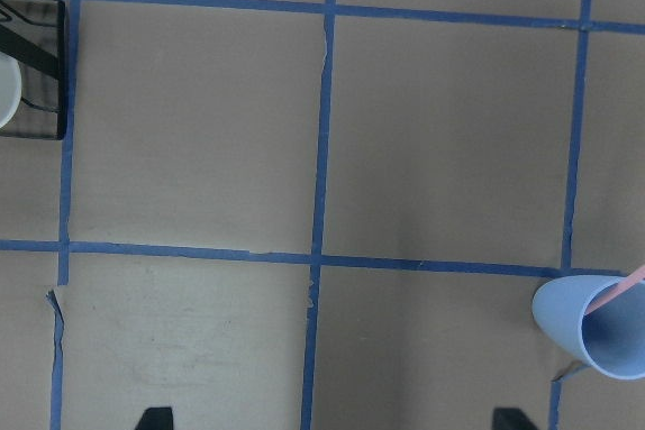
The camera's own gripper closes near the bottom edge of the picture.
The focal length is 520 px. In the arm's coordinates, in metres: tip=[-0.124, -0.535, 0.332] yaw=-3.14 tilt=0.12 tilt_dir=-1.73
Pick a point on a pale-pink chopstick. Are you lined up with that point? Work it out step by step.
Pale-pink chopstick: pixel (603, 301)
Spot straight below the gripper: (297, 294)
Gap right in the picture ≈ 0.245 m
Gap up in the picture ≈ 0.000 m
Picture right, in the arm's axes = (cos(yaw), sin(yaw)) = (cos(-3.14), sin(-3.14)) = (-1.000, -0.002)
Picture up, in the arm's axes = (-sin(yaw), cos(yaw)) = (0.002, -1.000)
Move = gap right · picture right + gap up · picture up = 0.245 · (-1.000, -0.002) + 0.000 · (0.002, -1.000) = (-0.245, 0.000) m
Goal = tip + move = (-0.124, -0.535) + (-0.245, 0.000) = (-0.369, -0.535) m
Length of the move = √((-0.245)² + 0.000²) = 0.245 m
Lined up (within 0.02 m)? 0.245 ≥ 0.02, so no
